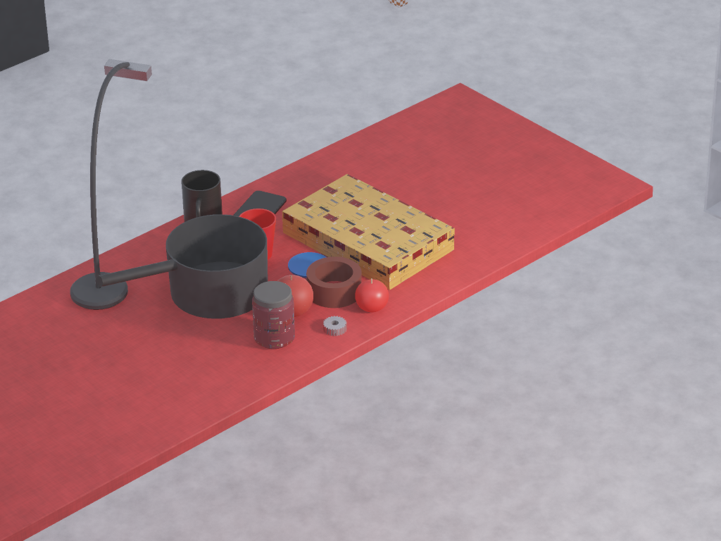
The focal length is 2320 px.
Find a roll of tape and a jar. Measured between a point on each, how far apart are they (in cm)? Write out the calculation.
Roll of tape: at (334, 272), depth ≈ 464.0 cm
Jar: at (273, 315), depth ≈ 441.5 cm
Gap across the image ≈ 13.8 cm
Depth gap = 464.0 − 441.5 = 22.5 cm
Total distance = √(gap across the image² + depth gap²) = √(13.8² + 22.5²) = 26.4 cm
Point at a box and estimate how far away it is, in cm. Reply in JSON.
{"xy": [369, 230], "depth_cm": 469.9}
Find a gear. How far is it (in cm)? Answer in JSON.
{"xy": [334, 325], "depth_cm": 450.1}
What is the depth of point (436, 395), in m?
5.746
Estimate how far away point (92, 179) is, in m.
4.487
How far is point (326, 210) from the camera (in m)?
4.761
